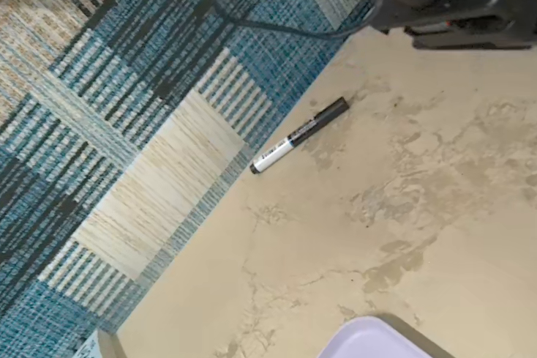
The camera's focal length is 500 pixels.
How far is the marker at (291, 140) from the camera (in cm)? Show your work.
Physical span ≈ 14.3 cm
Edge pixels: (251, 171), (345, 101)
Apparent span = √((345 - 251)² + (171 - 101)²) = 117 px
Distance from the camera = focal length · physical span / apparent span = 500 · 14.3 / 117 = 61.1 cm
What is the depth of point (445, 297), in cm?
36.9
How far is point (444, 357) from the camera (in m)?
0.345
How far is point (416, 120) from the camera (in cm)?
49.7
